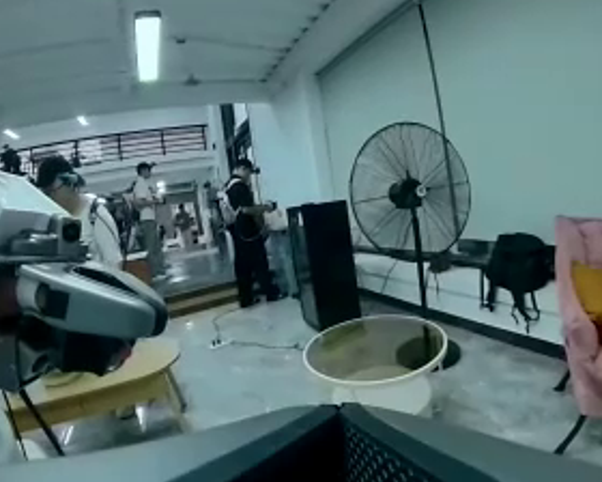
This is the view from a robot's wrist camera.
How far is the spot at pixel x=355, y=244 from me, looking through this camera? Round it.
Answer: The depth is 3.6 meters.
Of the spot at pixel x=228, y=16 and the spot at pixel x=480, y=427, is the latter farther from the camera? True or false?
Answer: False.
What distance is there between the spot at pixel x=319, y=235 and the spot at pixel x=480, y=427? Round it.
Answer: Around 1.7 meters, point to point.
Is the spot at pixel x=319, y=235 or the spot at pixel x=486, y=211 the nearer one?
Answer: Pretty sure it's the spot at pixel x=486, y=211.
